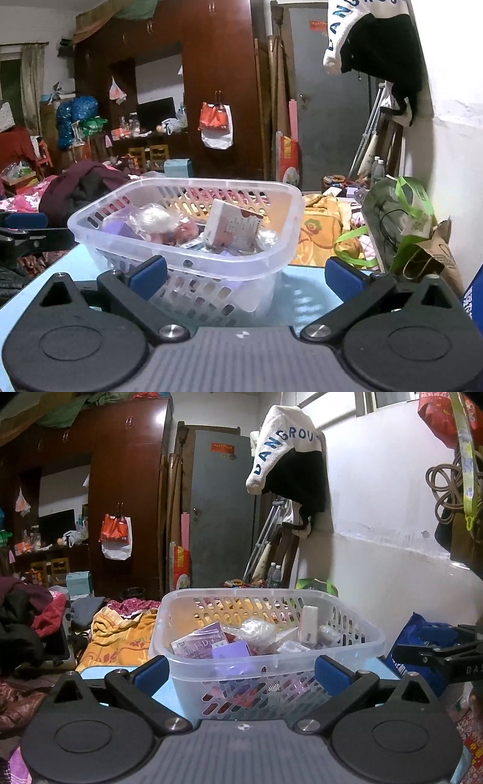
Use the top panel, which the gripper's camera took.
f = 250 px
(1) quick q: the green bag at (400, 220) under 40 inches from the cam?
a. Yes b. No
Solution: a
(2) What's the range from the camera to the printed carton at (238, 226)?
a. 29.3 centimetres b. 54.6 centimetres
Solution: a
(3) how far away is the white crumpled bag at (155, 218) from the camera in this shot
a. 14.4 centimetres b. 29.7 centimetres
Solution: b
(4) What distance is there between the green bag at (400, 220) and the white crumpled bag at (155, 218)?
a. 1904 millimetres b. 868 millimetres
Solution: b
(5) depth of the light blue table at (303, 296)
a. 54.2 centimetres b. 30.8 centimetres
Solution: b
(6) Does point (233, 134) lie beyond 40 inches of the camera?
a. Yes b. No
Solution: a
